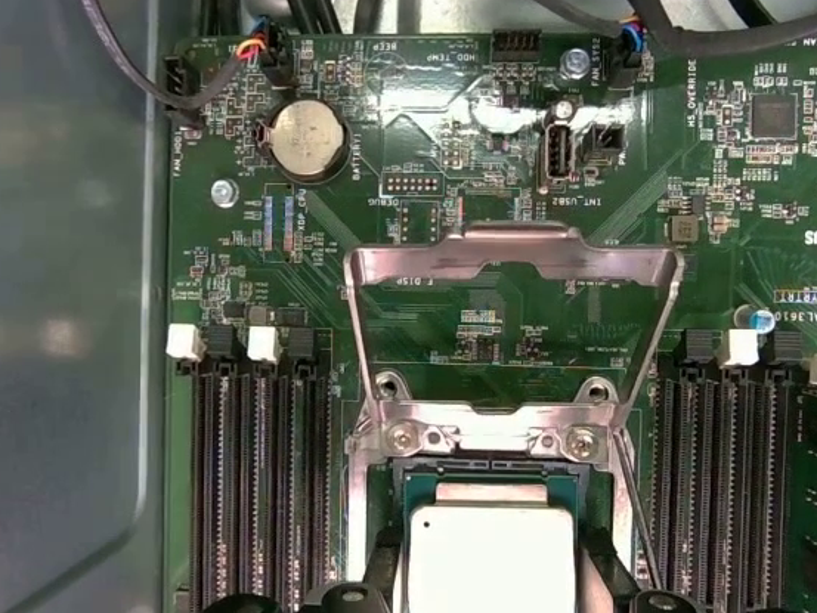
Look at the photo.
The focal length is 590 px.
Q1. What's the minimum gripper opening that fits around the chip located at [773, 110], in inches? Number only.
A1. 0.4

